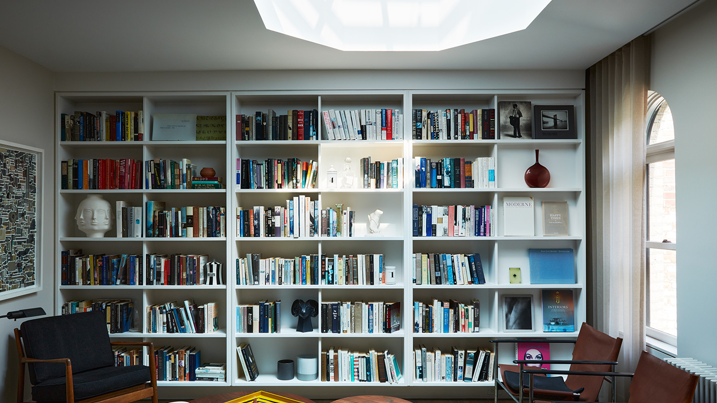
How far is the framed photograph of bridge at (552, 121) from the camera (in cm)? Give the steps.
Edge pixels: (534, 122), (575, 122)
Physical size ≈ 36.4 cm
Size in pixels = 575 - 534 = 41 px
Focal length ≈ 500 px
Depth = focal length × physical size / size in pixels = 500 × 36.4 / 41 = 443.9 cm
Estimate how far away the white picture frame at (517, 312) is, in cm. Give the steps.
Edge pixels: (517, 295), (517, 330)
Physical size ≈ 30.8 cm
Size in pixels = 330 - 295 = 35 px
Depth = focal length × physical size / size in pixels = 500 × 30.8 / 35 = 440.0 cm
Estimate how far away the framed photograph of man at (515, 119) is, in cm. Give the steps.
Edge pixels: (513, 100), (513, 138)
Physical size ≈ 32.7 cm
Size in pixels = 138 - 100 = 38 px
Depth = focal length × physical size / size in pixels = 500 × 32.7 / 38 = 430.3 cm
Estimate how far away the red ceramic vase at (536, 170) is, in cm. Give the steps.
Edge pixels: (537, 149), (537, 187)
Physical size ≈ 32.7 cm
Size in pixels = 187 - 149 = 38 px
Depth = focal length × physical size / size in pixels = 500 × 32.7 / 38 = 430.3 cm
